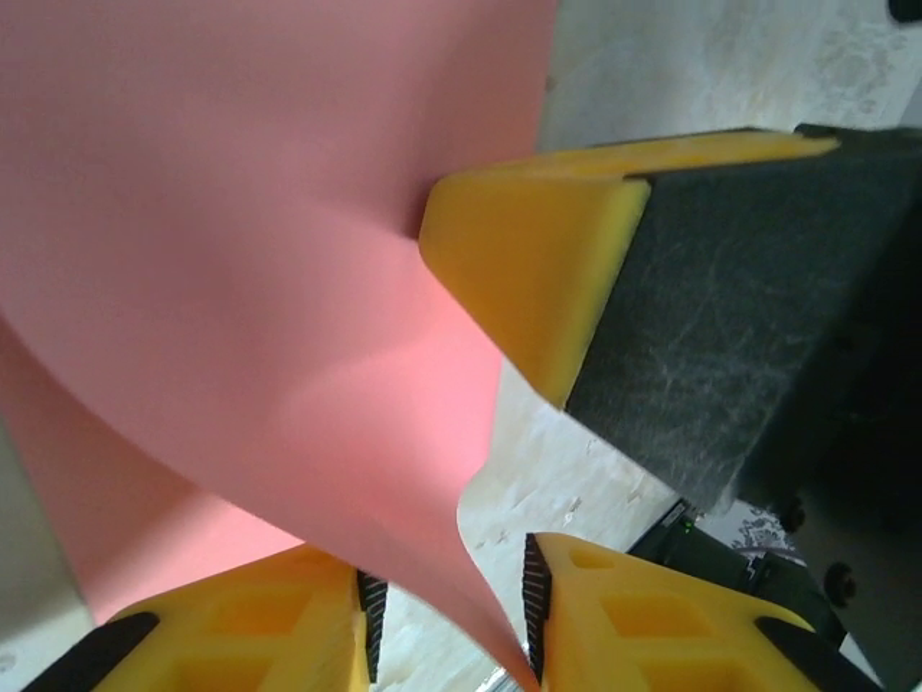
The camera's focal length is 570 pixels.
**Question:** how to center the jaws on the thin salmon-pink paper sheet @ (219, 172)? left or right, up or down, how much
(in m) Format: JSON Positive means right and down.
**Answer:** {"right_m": -0.031, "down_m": -0.061}

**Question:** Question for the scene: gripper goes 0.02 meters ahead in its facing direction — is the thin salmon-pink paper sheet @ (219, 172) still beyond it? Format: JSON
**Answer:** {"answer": false}

